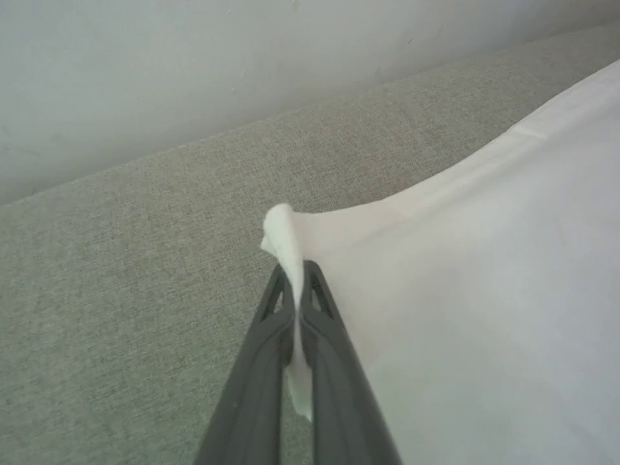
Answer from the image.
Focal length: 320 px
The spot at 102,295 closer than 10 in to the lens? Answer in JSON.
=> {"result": true}
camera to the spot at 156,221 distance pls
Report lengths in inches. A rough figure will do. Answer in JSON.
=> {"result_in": 6}
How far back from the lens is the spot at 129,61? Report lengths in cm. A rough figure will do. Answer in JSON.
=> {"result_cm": 21}
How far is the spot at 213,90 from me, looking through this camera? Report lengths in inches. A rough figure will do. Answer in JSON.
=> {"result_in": 10}
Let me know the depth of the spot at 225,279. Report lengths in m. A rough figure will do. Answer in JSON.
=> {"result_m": 0.14}
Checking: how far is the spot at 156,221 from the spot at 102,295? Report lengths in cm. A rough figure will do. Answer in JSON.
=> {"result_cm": 4}
